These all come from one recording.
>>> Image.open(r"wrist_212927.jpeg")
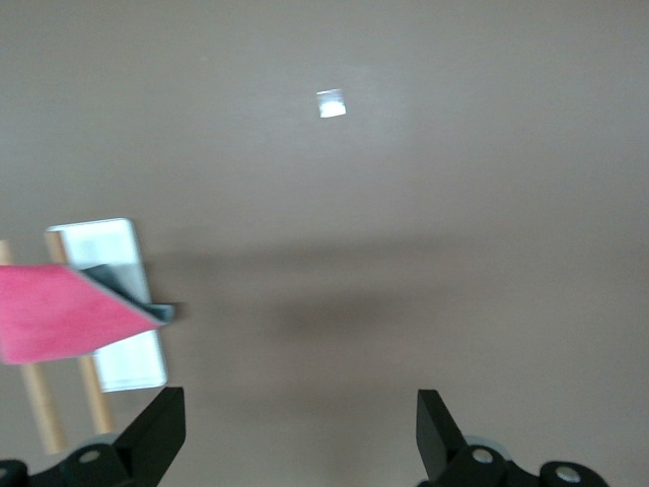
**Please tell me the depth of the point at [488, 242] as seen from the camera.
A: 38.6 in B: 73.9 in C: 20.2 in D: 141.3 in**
C

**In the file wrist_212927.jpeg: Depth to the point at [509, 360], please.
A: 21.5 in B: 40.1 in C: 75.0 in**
A

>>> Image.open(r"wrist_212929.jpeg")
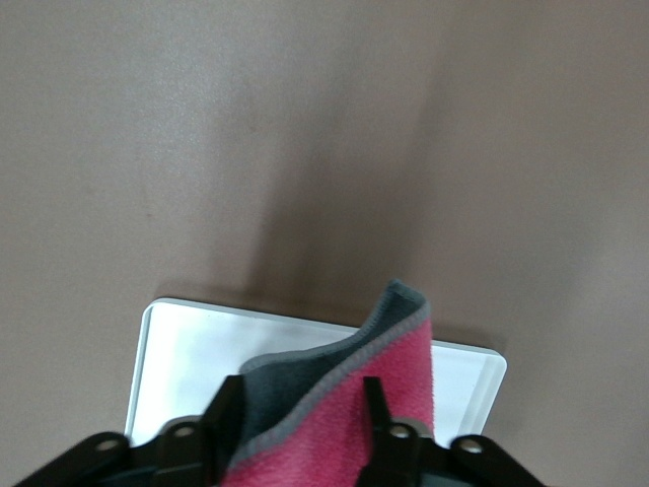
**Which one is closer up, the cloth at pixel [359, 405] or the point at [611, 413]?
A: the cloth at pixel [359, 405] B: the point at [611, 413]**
A

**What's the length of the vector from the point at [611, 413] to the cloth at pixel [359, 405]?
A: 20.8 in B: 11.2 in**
B

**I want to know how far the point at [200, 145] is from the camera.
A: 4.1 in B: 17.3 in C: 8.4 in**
C

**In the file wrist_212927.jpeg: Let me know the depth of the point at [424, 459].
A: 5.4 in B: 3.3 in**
A

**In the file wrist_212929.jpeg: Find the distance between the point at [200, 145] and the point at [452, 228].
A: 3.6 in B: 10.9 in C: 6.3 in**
C

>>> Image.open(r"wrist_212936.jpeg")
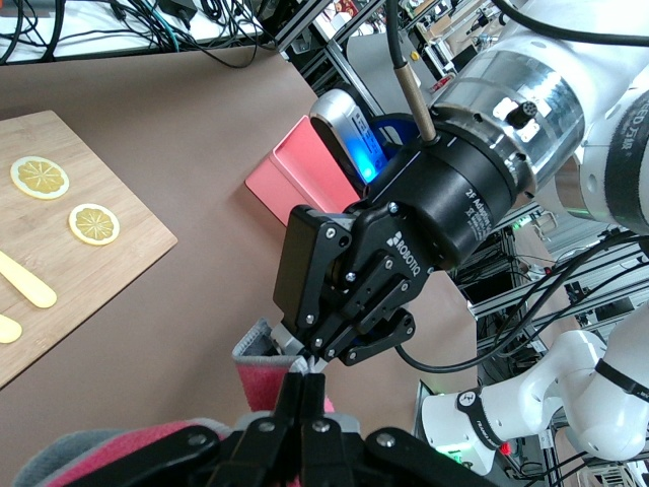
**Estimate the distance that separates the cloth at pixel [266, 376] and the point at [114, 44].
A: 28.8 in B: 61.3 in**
A

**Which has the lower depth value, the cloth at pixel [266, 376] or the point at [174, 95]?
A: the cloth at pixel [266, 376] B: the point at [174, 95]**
A

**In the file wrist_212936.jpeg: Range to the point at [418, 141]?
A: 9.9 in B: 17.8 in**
A

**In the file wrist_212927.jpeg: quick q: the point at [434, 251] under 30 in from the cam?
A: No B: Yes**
B

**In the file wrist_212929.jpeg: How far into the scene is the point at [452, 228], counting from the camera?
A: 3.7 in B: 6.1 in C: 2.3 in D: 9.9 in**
D

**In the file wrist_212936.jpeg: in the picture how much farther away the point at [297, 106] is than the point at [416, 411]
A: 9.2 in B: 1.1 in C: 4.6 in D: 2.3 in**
A

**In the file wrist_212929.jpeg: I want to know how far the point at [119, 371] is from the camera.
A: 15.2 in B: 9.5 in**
B

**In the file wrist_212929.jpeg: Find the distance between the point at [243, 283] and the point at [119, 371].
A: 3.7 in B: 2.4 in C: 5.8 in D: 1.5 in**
A

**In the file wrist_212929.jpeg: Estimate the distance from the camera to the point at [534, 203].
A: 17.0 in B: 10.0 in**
B

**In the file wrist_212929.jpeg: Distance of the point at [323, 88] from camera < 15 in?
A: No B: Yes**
B

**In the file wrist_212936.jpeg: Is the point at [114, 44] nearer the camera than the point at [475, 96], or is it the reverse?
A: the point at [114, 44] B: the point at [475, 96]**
B

